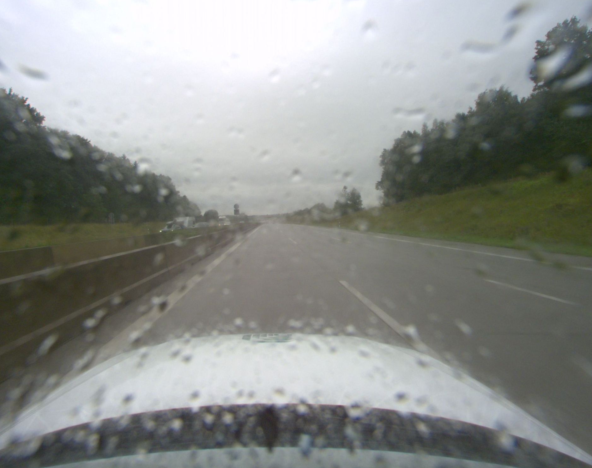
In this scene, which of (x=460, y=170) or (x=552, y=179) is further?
(x=460, y=170)

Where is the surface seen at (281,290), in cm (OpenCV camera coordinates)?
(-36, 120, 673)

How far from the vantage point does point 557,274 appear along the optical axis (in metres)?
8.70

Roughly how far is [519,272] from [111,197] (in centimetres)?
8307

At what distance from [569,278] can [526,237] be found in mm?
13998

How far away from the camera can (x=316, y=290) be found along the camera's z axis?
6724 mm

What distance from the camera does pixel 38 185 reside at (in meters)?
46.5

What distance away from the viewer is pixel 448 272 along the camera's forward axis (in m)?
9.03

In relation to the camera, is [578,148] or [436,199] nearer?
[578,148]

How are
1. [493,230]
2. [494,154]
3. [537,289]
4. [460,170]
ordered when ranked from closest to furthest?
1. [537,289]
2. [493,230]
3. [494,154]
4. [460,170]

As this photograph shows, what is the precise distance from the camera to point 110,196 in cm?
7211

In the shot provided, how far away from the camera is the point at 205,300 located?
5.86m

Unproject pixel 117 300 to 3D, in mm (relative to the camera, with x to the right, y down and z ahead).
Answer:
(-3094, 1135, 5031)

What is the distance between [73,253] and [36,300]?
236 inches

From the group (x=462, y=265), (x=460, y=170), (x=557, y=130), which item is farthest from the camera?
(x=460, y=170)

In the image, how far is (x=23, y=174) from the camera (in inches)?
1828

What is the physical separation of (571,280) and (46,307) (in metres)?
10.5

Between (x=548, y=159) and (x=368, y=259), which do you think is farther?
(x=548, y=159)

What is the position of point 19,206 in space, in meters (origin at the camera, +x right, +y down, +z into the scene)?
(-43.57, -4.18, 43.33)

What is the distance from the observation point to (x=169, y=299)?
19.0 feet

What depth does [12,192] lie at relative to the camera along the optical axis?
43958 millimetres

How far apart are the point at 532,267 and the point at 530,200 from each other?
19.3m

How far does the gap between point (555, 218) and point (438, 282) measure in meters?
18.2
